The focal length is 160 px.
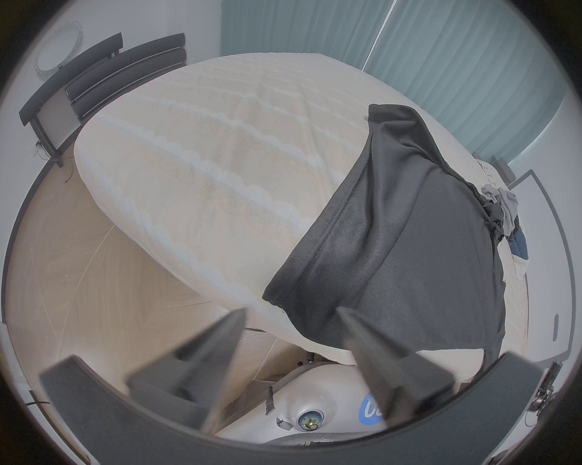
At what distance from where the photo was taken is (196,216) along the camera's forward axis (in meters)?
0.113

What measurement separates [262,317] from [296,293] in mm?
31

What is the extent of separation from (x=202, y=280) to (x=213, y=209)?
2.23 inches

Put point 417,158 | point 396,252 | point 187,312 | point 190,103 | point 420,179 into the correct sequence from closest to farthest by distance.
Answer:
point 396,252
point 190,103
point 420,179
point 417,158
point 187,312

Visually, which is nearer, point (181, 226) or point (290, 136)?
point (181, 226)

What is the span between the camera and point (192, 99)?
0.175 metres

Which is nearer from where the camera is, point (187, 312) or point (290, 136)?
point (290, 136)

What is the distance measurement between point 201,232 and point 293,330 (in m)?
0.102

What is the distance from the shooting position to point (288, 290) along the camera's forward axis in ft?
0.349

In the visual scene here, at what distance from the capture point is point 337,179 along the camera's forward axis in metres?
0.158

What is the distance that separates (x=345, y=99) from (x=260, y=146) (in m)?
0.285

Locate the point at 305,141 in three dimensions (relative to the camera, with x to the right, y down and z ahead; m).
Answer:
(0.018, -0.109, 0.174)

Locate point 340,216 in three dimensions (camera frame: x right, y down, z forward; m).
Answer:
(0.046, -0.014, 0.138)

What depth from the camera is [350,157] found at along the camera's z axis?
0.592ft

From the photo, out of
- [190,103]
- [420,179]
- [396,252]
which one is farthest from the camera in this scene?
[420,179]

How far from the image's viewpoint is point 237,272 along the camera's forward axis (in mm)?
107

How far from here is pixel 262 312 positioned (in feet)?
0.346

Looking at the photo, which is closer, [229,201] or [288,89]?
[229,201]

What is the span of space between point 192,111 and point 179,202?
0.153 m

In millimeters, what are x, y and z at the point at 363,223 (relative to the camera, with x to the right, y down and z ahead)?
(68, -7, 137)

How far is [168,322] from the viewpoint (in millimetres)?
359

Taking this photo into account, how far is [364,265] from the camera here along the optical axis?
0.385ft

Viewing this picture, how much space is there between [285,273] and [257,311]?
0.115ft
